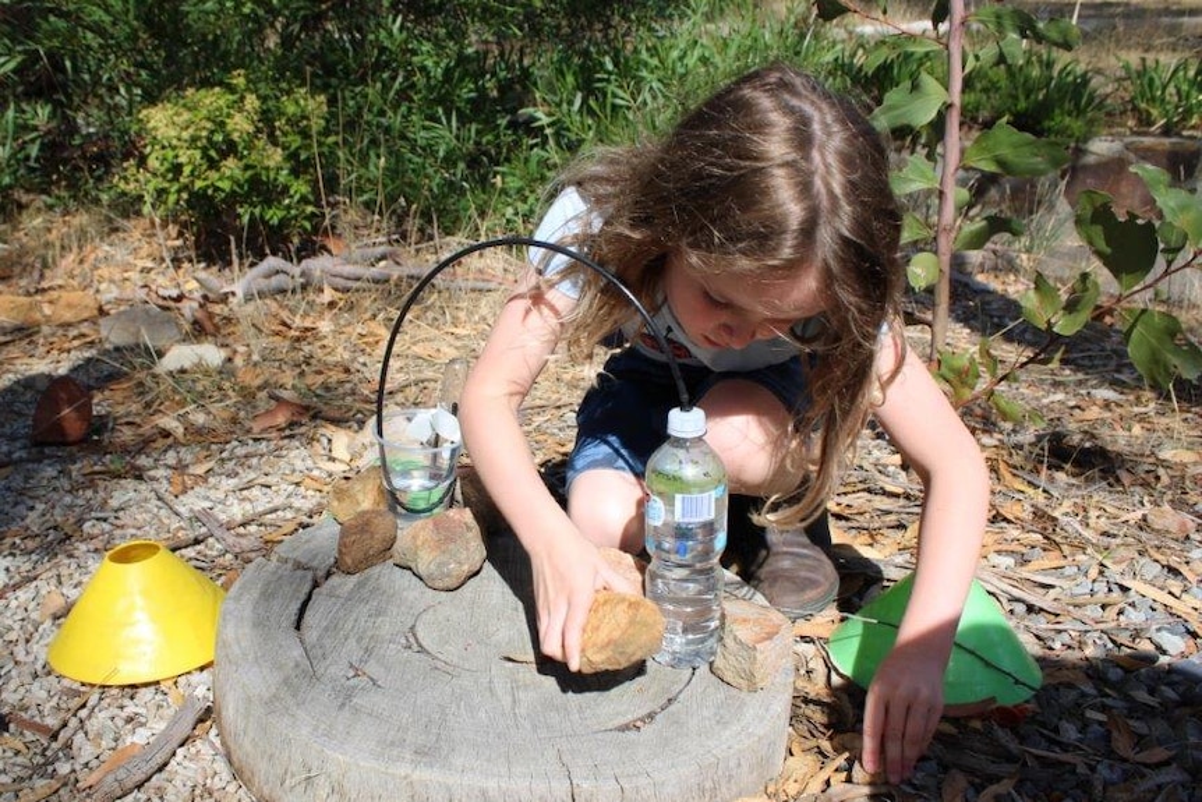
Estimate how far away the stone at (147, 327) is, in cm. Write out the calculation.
Edges: (99, 324), (183, 329)
Actual size ≈ 29.2 cm
Size in pixels = sqrt((183 - 99)^2 + (329 - 324)^2) = 84 px
Focal length ≈ 1110 px
Distance from the camera = focal length * actual size / size in pixels = 1110 * 29.2 / 84 = 385.9 cm
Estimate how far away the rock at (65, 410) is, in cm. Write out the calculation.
Edges: (61, 375), (61, 445)
Actual size ≈ 19.4 cm
Size in pixels = 445 - 375 = 70 px
Distance from the camera = focal length * actual size / size in pixels = 1110 * 19.4 / 70 = 307.6 cm
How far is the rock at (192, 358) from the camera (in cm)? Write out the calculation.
Edges: (158, 362), (228, 355)
Actual size ≈ 23.1 cm
Size in pixels = sqrt((228 - 158)^2 + (362 - 355)^2) = 70 px
Distance from the camera = focal length * actual size / size in pixels = 1110 * 23.1 / 70 = 366.3 cm
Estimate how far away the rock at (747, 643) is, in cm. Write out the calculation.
Edges: (760, 603), (744, 691)
Actual size ≈ 15.4 cm
Size in pixels = sqrt((760 - 744)^2 + (691 - 603)^2) = 89 px
Distance from the camera = focal length * actual size / size in pixels = 1110 * 15.4 / 89 = 192.1 cm
